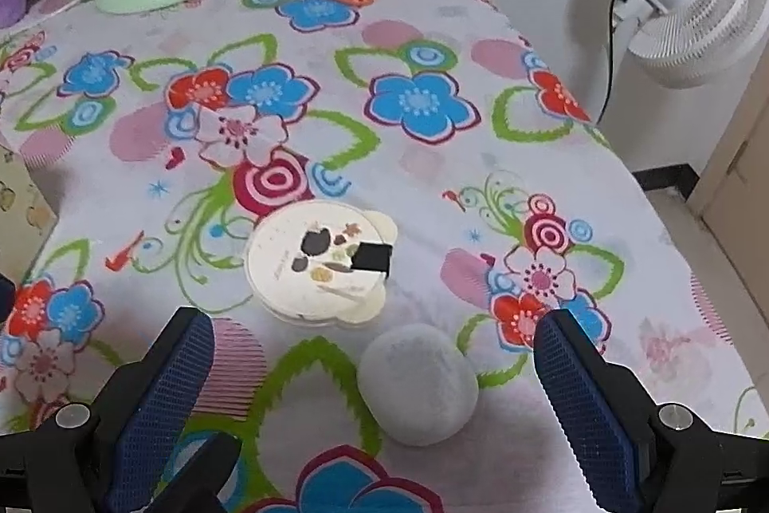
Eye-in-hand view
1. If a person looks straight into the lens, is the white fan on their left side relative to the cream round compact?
yes
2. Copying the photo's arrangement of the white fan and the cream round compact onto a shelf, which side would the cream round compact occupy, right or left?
left
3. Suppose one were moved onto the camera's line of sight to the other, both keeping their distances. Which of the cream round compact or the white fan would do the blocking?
the cream round compact
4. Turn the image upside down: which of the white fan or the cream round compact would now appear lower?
the white fan
